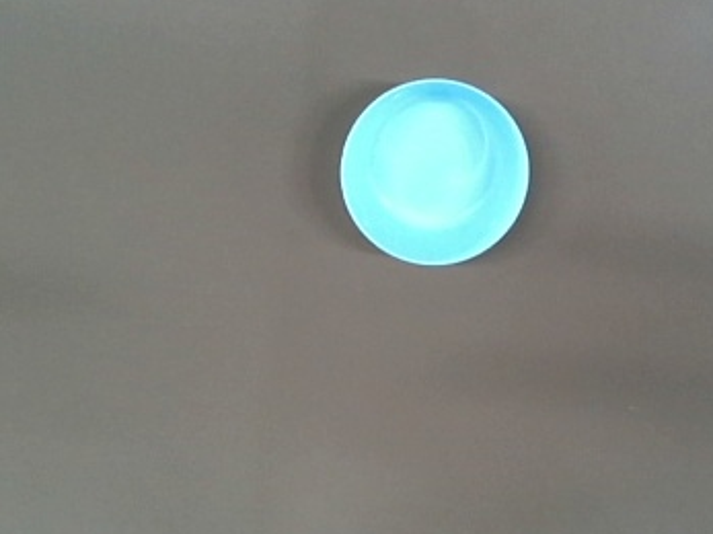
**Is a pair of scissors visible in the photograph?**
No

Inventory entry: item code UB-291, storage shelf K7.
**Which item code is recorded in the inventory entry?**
UB-291

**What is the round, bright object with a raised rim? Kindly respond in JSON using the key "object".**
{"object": "bowl"}

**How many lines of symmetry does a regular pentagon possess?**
A regular pentagon possesses five lines of symmetry.

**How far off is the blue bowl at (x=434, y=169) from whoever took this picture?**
roughly 54.5 cm

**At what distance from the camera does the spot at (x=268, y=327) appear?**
roughly 58.9 cm

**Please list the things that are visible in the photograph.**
A bowl and a plain surface

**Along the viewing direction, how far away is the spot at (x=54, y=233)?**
roughly 57.6 cm

